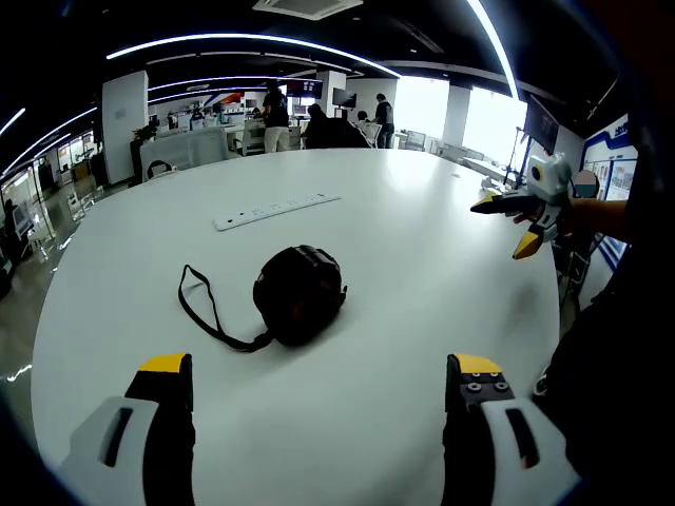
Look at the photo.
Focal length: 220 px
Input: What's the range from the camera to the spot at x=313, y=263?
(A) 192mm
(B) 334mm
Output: (A) 192mm
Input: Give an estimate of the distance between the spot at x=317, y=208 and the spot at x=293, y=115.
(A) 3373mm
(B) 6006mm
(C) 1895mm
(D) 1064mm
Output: (A) 3373mm
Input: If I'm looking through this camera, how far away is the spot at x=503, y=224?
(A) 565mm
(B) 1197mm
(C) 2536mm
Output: (A) 565mm
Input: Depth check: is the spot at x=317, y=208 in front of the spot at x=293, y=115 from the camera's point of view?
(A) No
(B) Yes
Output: (B) Yes
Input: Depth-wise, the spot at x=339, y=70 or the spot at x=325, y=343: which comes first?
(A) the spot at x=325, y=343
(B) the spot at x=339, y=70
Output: (A) the spot at x=325, y=343
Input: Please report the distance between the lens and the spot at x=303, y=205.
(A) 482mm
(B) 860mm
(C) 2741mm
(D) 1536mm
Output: (A) 482mm
